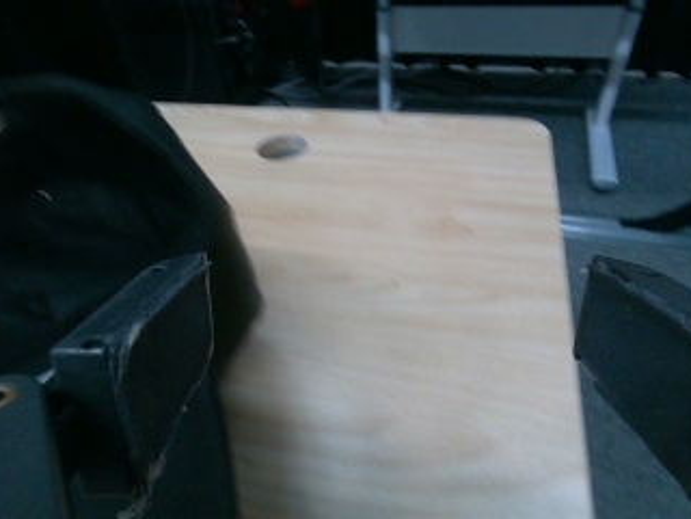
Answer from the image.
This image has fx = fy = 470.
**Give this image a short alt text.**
Gripper's view over a pale wooden tabletop

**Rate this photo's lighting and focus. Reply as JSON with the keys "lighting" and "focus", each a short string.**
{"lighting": "dim, with dark surroundings", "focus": "soft and blurry"}

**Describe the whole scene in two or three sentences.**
A light wood-grain tabletop with rounded corners and a hole near its far edge fills the middle of the view, with dark gripper fingers on either side. A large black object, which looks like fabric, covers the left side of the table. Behind it are a dark carpeted floor and a piece of furniture with grey metal legs.

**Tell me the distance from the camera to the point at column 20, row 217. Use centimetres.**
27.2 cm

